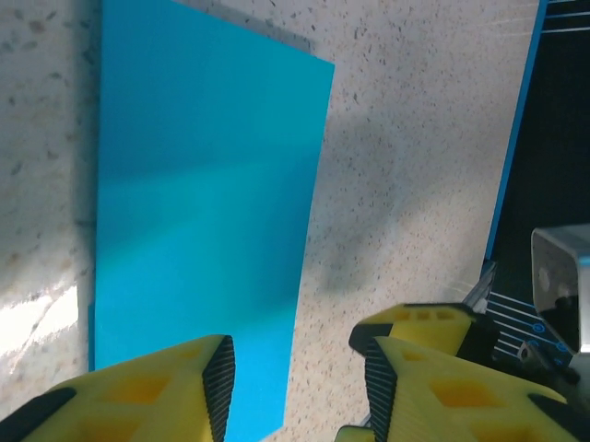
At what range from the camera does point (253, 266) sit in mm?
161

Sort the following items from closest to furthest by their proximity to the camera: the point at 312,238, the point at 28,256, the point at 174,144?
the point at 28,256 < the point at 174,144 < the point at 312,238

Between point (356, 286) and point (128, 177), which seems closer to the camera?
point (128, 177)

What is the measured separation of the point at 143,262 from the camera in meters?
0.126

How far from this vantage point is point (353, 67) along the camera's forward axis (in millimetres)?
193

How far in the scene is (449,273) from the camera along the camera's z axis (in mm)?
432

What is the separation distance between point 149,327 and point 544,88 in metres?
0.617

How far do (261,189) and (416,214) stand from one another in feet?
0.642

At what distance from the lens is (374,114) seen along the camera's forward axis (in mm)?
220

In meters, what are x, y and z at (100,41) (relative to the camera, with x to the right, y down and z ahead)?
(-0.056, -0.051, 0.102)

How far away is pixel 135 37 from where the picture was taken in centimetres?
10.6

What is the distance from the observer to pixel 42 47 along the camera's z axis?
9.3 cm

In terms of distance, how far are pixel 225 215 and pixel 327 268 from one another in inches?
3.86

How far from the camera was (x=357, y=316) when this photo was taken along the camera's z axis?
10.70 inches

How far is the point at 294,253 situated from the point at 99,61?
11.3 cm

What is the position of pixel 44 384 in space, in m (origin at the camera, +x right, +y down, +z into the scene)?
(-0.080, 0.053, 0.114)

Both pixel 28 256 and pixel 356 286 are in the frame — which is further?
pixel 356 286
